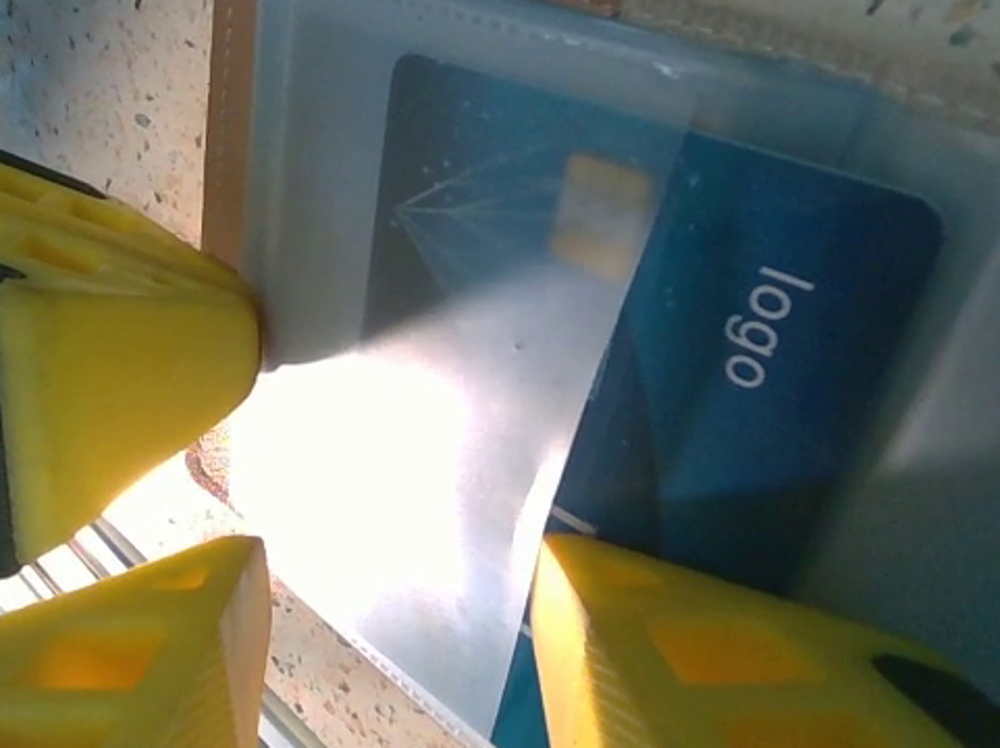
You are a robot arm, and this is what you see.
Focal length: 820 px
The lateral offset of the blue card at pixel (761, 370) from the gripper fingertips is 3.2 cm right.
